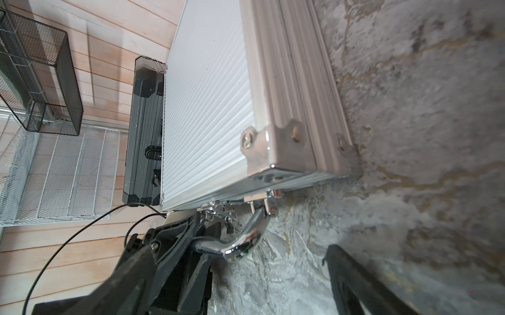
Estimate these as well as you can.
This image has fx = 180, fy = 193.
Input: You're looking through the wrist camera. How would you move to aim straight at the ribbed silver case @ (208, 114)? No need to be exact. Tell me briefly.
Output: Approximately 1 in left and 2 in up.
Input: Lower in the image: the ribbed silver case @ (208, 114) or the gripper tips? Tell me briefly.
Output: The gripper tips are lower in the image.
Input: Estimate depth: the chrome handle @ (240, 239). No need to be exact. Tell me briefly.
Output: Looks like 4 in.
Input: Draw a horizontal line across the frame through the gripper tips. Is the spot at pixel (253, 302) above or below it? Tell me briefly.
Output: The spot at pixel (253, 302) appears below the gripper tips in the frame.
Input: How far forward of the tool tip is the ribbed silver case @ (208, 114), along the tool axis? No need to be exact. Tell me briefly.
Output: That'd be 2 in.
